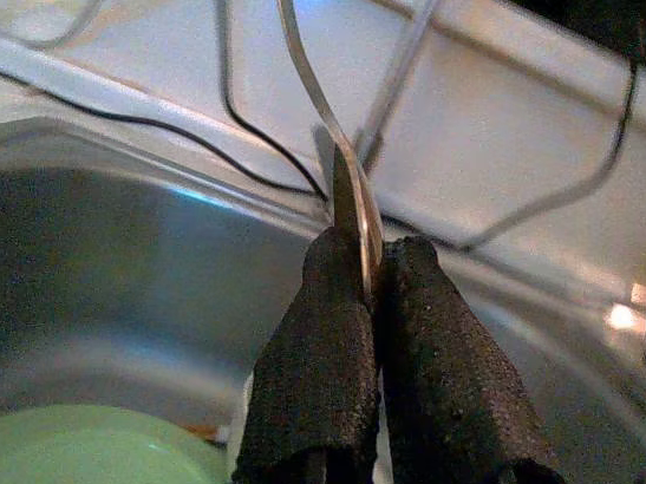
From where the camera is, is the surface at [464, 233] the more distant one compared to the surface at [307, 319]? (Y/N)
Y.
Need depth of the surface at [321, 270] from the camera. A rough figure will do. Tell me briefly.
About 8 centimeters.
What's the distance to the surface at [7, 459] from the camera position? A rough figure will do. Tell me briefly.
Around 33 centimeters.
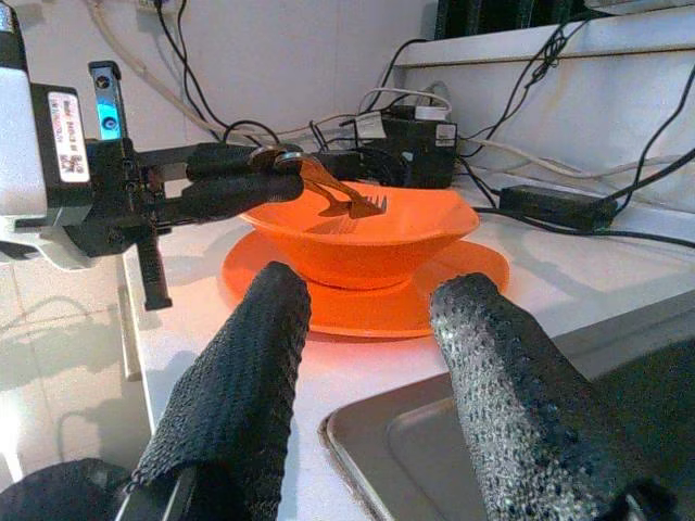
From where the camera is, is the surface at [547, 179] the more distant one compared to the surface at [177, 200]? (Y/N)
Y.
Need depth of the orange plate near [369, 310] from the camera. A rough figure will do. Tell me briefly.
About 29 centimeters.
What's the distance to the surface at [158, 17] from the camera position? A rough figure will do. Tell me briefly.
Around 64 centimeters.
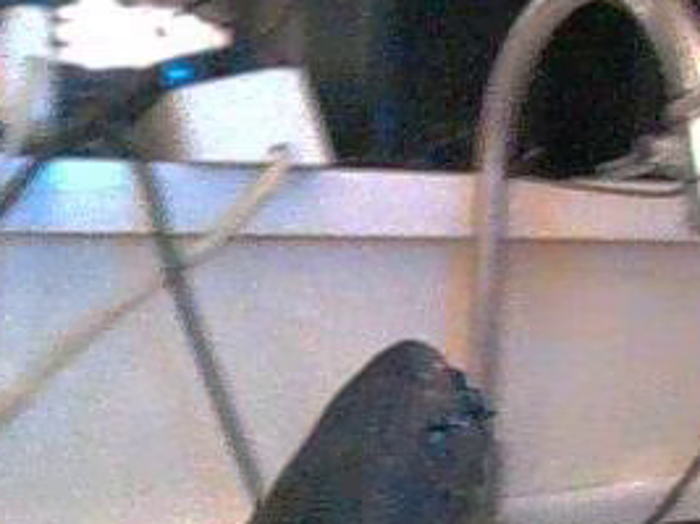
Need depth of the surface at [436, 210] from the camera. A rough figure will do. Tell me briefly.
About 60 centimeters.
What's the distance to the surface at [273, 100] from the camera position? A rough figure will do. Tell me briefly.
Around 54 centimeters.
